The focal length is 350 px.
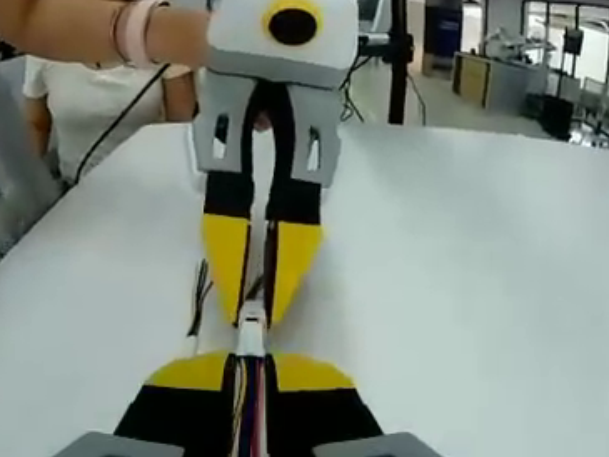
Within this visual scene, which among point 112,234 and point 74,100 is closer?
point 112,234

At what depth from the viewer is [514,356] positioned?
0.610 feet

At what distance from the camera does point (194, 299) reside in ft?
0.718

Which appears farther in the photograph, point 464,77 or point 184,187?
point 464,77

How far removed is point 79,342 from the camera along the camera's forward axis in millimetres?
173

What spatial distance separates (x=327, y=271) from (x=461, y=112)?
4491 mm

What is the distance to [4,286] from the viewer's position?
196 mm

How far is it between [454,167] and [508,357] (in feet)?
1.020

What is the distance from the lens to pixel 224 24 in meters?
0.141

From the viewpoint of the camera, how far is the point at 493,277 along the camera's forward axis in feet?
0.825

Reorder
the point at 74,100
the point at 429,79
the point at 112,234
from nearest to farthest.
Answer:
1. the point at 112,234
2. the point at 74,100
3. the point at 429,79

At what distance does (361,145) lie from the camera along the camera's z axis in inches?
19.33

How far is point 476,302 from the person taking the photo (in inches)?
8.98

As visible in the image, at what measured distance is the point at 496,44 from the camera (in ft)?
14.371

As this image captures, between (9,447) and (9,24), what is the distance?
35.6 centimetres

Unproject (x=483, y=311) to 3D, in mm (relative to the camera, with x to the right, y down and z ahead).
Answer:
(127, 59, 221)

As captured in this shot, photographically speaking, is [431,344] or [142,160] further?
[142,160]

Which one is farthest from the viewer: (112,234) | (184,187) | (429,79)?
(429,79)

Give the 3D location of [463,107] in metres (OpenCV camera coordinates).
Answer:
(2.229, -1.572, 4.288)

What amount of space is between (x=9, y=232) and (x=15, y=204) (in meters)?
0.033

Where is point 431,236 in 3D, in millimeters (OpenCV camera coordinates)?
(113, 8, 299)

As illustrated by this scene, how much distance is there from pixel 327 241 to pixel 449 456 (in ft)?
0.623
